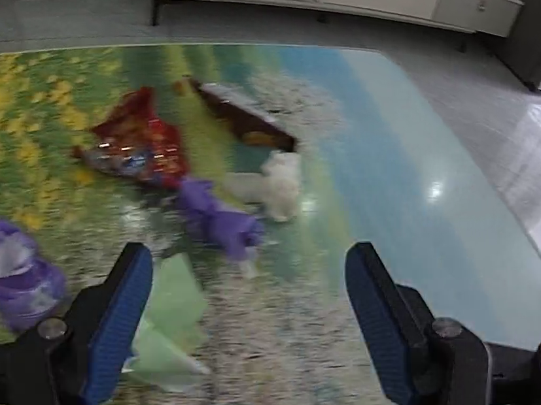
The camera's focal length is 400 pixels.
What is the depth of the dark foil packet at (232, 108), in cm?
35.2
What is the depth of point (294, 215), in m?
0.30
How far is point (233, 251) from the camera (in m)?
0.24
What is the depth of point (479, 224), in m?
0.32
